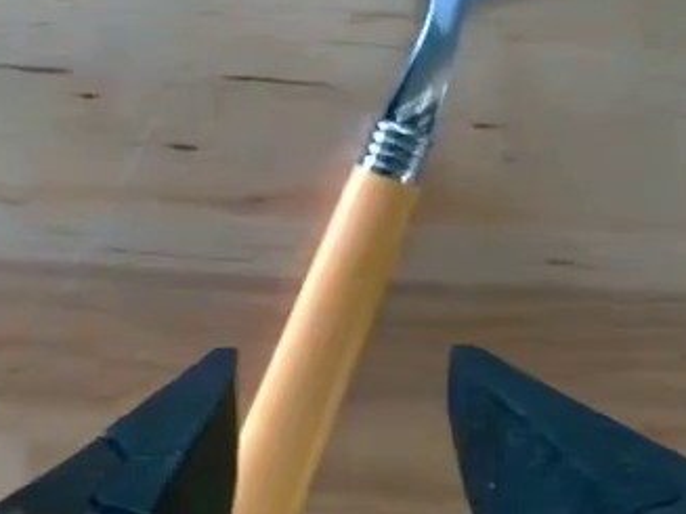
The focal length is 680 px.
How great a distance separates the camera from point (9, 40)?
11.6 centimetres

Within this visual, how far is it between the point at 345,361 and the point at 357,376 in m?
0.01

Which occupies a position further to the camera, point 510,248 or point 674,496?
point 510,248

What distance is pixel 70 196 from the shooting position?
125mm

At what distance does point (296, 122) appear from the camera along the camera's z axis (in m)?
0.13

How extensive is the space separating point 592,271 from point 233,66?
0.08m

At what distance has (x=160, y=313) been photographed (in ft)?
0.44

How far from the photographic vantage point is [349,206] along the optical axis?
129mm

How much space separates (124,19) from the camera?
4.62 inches

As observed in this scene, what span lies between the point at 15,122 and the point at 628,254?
0.12m

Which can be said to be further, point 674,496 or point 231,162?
point 231,162

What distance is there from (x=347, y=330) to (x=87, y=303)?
0.170 feet

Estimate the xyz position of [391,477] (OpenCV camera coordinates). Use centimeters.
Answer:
(1.0, 4.9, 15.2)

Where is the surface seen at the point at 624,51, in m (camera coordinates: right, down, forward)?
(0.052, -0.038, 0.131)

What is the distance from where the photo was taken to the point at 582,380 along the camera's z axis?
151mm

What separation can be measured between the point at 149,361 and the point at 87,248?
2.7cm

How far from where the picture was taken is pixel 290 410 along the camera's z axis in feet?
0.43

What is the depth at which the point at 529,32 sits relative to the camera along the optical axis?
0.418 ft

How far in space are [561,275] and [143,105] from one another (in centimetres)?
8.9

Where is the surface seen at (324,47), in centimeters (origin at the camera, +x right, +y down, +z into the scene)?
(-0.4, -3.8, 12.3)

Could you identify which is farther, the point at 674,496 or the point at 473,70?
the point at 473,70
